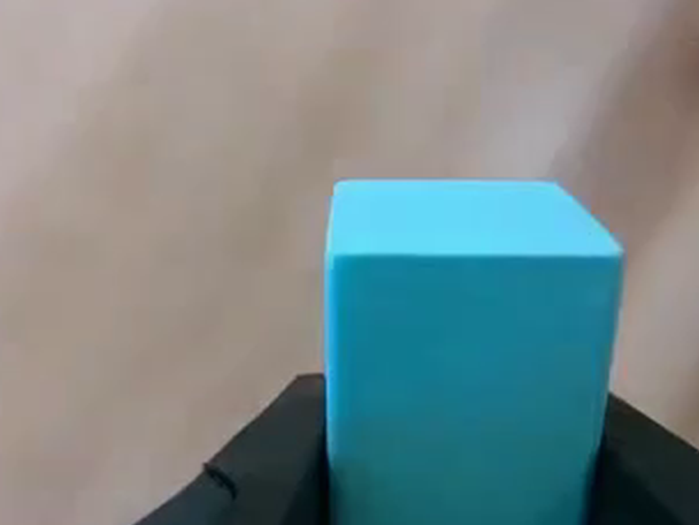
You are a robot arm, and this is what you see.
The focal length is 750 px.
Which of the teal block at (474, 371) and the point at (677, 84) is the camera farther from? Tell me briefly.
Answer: Probably the point at (677, 84).
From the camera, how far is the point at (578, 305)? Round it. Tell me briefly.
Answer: Looks like 3 in.
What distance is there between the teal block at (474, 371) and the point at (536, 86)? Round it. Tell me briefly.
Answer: Around 7 in, point to point.
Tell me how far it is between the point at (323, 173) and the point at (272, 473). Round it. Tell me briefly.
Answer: About 7 in apart.
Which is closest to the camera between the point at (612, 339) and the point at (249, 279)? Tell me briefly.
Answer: Closer: the point at (612, 339)
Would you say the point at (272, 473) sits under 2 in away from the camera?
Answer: no
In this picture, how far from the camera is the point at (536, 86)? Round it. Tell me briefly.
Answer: Approximately 9 in.
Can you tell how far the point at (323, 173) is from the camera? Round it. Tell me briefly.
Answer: Maybe 9 in.
